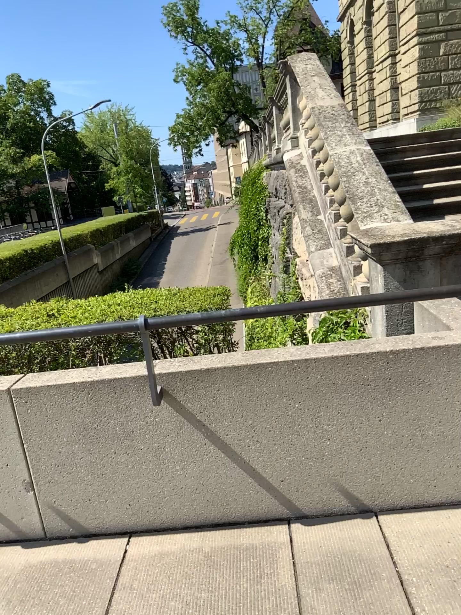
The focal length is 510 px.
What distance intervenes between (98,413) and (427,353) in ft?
4.77

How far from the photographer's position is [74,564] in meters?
2.23

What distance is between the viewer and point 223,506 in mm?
2367

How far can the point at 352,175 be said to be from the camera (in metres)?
3.76

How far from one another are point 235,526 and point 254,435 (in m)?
0.45

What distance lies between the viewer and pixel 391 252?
2.95 m

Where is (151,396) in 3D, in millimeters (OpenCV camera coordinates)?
(-342, 419, 2238)

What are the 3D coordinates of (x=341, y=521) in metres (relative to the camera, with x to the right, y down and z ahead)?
(0.50, 0.99, 2.29)

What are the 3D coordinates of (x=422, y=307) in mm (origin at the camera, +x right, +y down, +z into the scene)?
(966, 34, 2553)

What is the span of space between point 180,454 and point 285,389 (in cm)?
56

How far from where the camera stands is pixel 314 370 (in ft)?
7.23

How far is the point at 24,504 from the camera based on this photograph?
2.38m

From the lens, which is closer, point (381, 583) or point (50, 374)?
point (381, 583)

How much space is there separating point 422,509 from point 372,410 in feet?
1.74

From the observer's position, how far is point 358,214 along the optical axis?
11.5ft

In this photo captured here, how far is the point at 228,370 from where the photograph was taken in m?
2.20

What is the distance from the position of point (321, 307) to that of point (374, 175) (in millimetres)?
2147

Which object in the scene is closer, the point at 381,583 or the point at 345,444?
the point at 381,583

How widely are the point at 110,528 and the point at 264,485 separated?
2.48ft

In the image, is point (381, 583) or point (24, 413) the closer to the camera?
point (381, 583)

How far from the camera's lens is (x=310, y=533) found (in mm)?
2223
